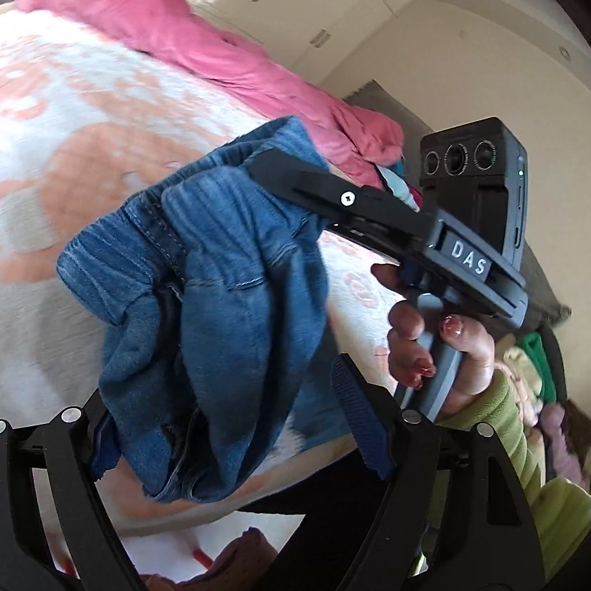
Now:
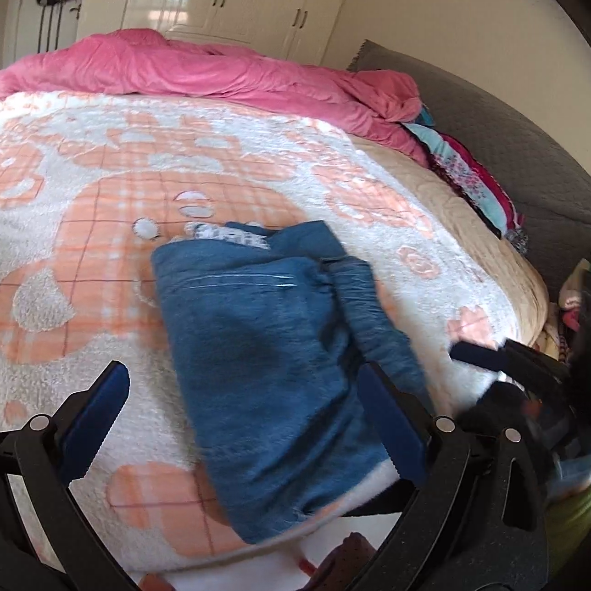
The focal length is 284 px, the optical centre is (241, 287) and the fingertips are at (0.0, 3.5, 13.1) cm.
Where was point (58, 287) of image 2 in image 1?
[42, 212]
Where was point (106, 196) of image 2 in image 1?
[103, 139]
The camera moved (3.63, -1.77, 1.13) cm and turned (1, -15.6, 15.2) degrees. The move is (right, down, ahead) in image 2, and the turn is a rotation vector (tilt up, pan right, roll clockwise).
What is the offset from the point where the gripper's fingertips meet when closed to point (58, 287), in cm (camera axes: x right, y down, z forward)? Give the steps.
In image 1: (42, 212)
Lens distortion: too large to triangulate
Depth ~ 18.3 cm
Right of the camera ~ -13.9 cm
Down from the camera ~ 0.0 cm
Offset = (right, down, depth) - fingertips = (-13.9, 0.0, 18.3) - (0.0, 3.5, 13.1) = (-13.9, -3.5, 5.2) cm
Between the fingers? no
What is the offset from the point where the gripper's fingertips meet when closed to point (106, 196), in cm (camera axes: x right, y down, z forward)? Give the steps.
In image 1: (103, 139)
Lens distortion: too large to triangulate
Depth ~ 26.9 cm
Right of the camera ~ -14.6 cm
Down from the camera ~ -9.9 cm
Offset = (right, down, depth) - fingertips = (-14.6, -9.9, 26.9) - (0.0, 3.5, 13.1) = (-14.6, -13.4, 13.8) cm
Between the fingers? no
